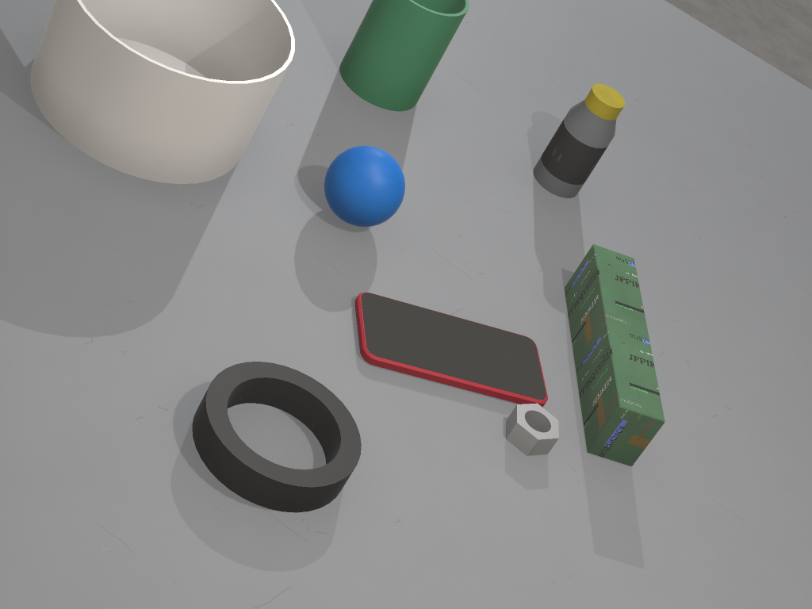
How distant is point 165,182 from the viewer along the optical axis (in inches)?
51.86

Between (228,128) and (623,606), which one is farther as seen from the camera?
(228,128)

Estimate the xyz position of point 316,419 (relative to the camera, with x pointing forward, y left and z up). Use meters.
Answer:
(1.187, 0.057, -0.073)

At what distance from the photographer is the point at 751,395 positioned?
1.442 m

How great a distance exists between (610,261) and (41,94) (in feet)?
1.430

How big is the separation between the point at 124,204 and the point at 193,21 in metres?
0.200

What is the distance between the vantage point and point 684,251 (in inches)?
61.23

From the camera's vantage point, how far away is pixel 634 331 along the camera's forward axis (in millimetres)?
1347

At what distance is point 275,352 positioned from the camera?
4.052 ft

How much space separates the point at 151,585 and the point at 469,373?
1.093ft

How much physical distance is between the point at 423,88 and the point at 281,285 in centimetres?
30.4

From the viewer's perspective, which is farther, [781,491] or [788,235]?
[788,235]

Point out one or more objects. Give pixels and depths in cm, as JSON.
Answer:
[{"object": "nut", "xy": [532, 429], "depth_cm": 126.5}]

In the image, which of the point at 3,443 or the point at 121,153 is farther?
the point at 121,153

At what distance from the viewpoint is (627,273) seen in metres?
1.398

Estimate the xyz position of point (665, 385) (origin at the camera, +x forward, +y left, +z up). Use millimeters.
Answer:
(1401, -196, -61)

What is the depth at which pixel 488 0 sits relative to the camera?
1.733 m

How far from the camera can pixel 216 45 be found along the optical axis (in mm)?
1414
